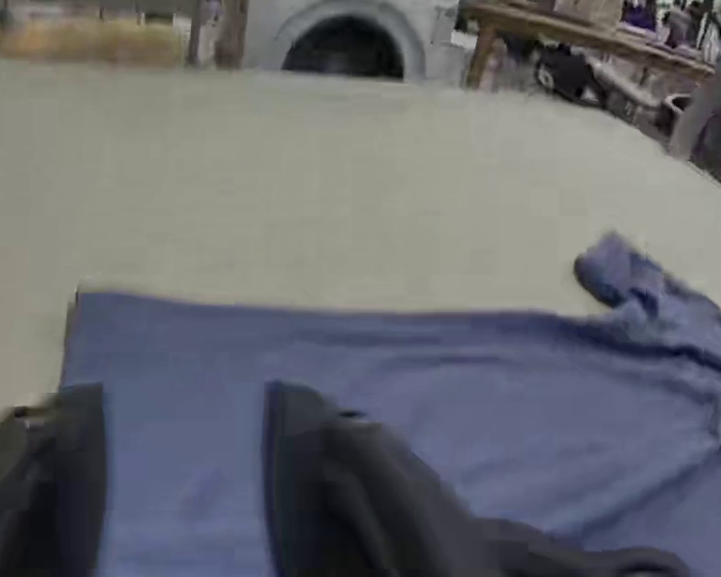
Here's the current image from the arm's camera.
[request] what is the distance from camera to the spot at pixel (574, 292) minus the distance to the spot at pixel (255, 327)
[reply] 156 millimetres
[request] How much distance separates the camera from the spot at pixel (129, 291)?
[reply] 347 millimetres
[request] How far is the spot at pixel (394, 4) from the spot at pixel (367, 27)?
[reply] 98 millimetres
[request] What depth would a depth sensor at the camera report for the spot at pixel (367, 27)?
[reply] 1270 millimetres
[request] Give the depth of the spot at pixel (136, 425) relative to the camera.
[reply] 267 millimetres
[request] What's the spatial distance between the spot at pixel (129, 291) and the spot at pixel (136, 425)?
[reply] 118 millimetres
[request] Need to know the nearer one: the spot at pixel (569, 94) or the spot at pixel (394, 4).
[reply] the spot at pixel (394, 4)
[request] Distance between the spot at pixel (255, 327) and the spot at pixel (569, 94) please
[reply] 4456 millimetres
